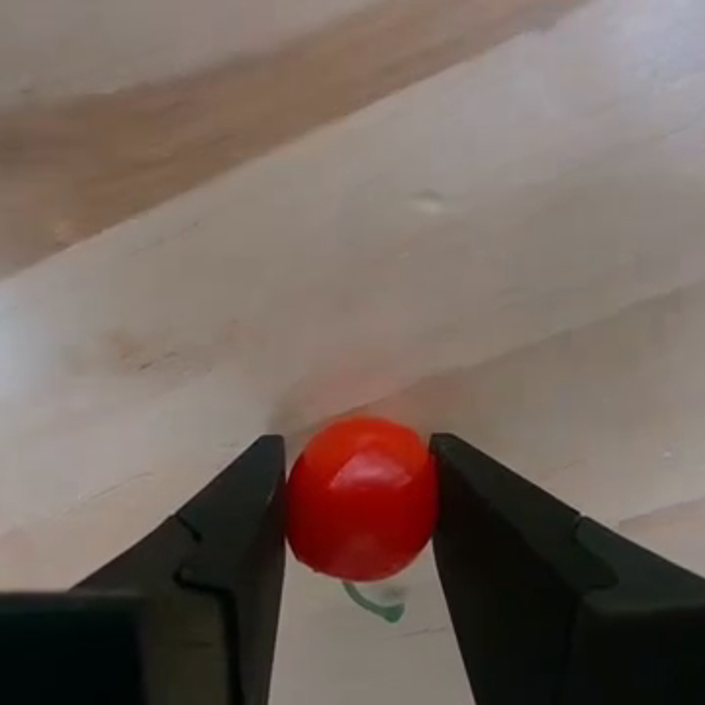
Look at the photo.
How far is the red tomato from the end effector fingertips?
0.6 inches.
